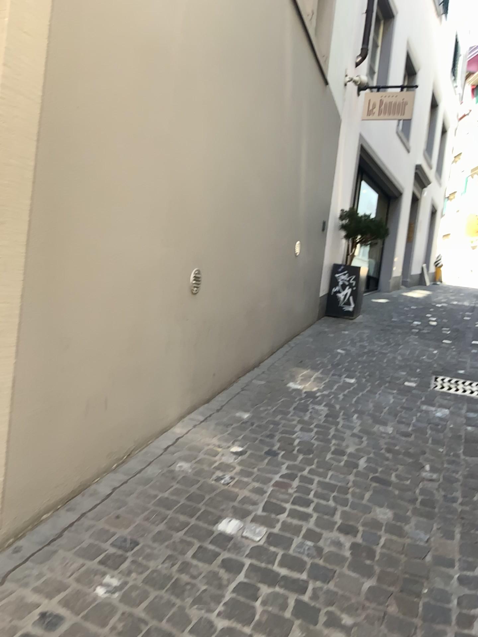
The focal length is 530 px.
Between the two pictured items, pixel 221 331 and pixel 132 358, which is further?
pixel 221 331

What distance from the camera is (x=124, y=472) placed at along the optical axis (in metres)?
2.51

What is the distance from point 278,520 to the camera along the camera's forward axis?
2.24 meters

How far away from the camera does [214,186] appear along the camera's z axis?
328 cm

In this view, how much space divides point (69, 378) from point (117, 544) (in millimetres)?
663

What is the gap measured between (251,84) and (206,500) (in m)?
2.77

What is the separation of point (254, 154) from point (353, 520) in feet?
8.82

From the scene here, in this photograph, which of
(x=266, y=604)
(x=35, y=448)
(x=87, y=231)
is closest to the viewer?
(x=266, y=604)

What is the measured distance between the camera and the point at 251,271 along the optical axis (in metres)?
4.24

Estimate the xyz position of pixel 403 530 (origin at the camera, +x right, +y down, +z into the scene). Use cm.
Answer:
(69, 90, 226)

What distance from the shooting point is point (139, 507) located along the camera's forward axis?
2238mm

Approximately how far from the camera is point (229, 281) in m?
3.77

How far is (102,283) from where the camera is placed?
7.45ft

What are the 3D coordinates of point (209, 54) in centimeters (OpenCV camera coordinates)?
(-17, -145, 295)

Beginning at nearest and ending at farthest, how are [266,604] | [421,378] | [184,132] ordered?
1. [266,604]
2. [184,132]
3. [421,378]

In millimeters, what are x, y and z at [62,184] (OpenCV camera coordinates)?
(-654, -488, 1961)

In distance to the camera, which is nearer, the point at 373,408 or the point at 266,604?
the point at 266,604

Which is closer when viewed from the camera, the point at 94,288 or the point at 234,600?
the point at 234,600

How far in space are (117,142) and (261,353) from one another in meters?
2.83

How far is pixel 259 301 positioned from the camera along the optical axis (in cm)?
455

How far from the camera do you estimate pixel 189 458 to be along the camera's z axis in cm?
273

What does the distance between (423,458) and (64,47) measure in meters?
2.62

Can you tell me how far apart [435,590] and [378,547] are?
0.27 metres
